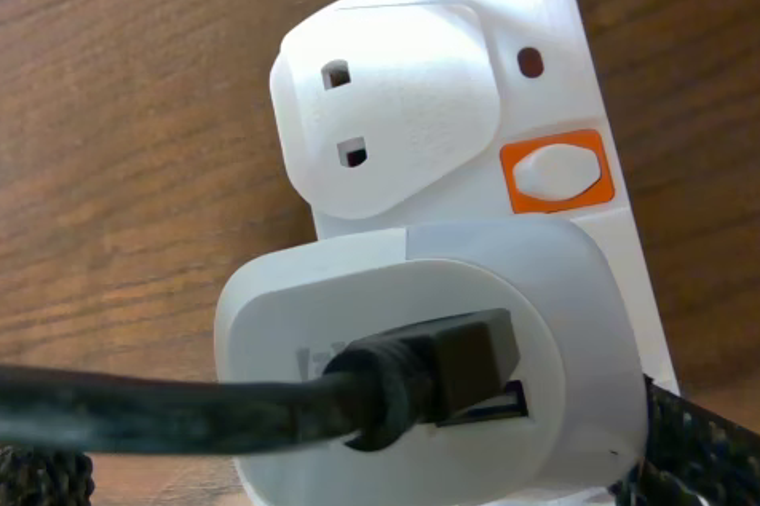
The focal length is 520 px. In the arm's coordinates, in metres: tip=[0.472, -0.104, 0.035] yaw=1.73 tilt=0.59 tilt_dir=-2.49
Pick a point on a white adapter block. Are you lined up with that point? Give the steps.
White adapter block: at (329, 291)
Going straight down, the gripper lands at: (321, 446)
Error right in the picture ≈ 0.006 m
Error up in the picture ≈ 0.028 m
Picture right, in the arm's axes = (cos(yaw), sin(yaw)) = (cos(1.73), sin(1.73)) = (-0.159, 0.987)
Picture up, in the arm's axes = (-sin(yaw), cos(yaw)) = (-0.987, -0.159)
Move = error right × picture right + error up × picture up = 0.006 × (-0.159, 0.987) + 0.028 × (-0.987, -0.159) = (-0.029, 0.001) m
Target = tip + move = (0.472, -0.104) + (-0.029, 0.001) = (0.443, -0.103) m
Distance to move = √((-0.029)² + 0.001²) = 0.029 m
Lined up (within 0.02 m)? 0.029 ≥ 0.02, so no
